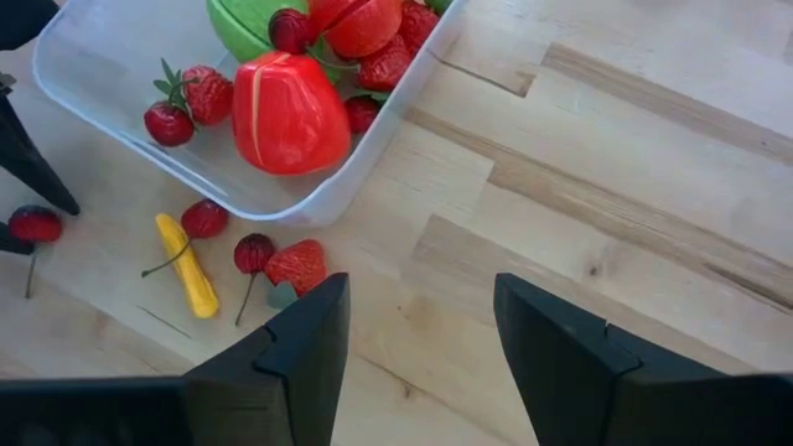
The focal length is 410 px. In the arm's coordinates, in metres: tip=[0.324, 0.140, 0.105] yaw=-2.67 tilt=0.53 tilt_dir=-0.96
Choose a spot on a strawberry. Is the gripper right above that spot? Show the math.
Strawberry: pixel (297, 263)
Where the gripper would land: (430, 290)
Error right in the picture ≈ -0.067 m
Error up in the picture ≈ 0.013 m
Picture right, in the arm's axes = (cos(yaw), sin(yaw)) = (cos(-2.67), sin(-2.67)) = (-0.891, -0.454)
Picture up, in the arm's axes = (-sin(yaw), cos(yaw)) = (0.454, -0.891)
Move = error right · picture right + error up · picture up = -0.067 · (-0.891, -0.454) + 0.013 · (0.454, -0.891) = (0.066, 0.019) m
Target = tip + move = (0.324, 0.140) + (0.066, 0.019) = (0.390, 0.159) m
Length of the move = √(0.066² + 0.019²) = 0.069 m
Lined up (within 0.02 m)? 0.069 ≥ 0.02, so no
